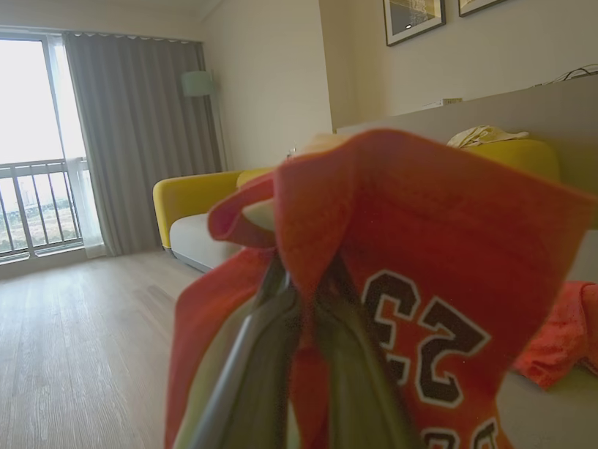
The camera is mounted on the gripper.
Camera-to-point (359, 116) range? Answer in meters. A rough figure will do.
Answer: 2.4 meters.
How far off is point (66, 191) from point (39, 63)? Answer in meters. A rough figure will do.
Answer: 1.1 meters.
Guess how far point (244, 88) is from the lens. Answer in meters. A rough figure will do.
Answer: 3.1 meters.
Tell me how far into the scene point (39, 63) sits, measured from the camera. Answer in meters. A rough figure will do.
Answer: 2.9 meters.
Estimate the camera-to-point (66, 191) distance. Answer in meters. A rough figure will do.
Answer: 3.1 meters.
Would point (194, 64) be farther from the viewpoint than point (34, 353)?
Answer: Yes.
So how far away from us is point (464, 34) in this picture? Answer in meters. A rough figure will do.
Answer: 1.8 meters.
